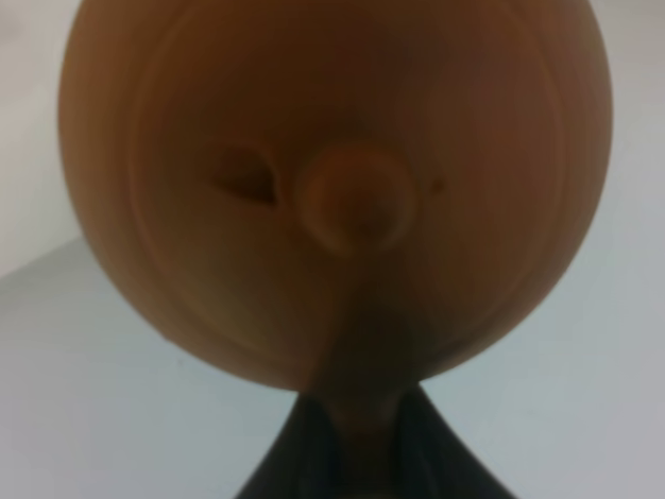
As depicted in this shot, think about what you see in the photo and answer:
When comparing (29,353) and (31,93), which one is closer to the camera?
(31,93)

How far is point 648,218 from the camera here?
1.096 feet

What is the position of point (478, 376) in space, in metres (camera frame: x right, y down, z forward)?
(0.091, 0.079, 0.398)

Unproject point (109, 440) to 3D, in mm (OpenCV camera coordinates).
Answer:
(-140, 120, 405)

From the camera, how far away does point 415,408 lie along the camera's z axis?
0.104 metres

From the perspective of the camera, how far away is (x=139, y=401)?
1.321 feet

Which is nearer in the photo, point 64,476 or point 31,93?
point 31,93

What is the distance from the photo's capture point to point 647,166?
12.84 inches

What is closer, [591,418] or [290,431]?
[290,431]

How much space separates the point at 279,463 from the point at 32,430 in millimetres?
389

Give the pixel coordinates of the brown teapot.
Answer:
(335,186)

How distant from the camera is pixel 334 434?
0.340 feet

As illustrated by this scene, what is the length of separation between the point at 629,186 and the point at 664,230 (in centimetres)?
2.9

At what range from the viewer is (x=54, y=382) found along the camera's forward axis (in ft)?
1.376

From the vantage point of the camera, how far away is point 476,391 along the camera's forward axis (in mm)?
402

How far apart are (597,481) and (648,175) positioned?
181mm

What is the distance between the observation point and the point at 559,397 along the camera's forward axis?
1.264ft

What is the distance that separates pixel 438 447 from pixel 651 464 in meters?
0.333
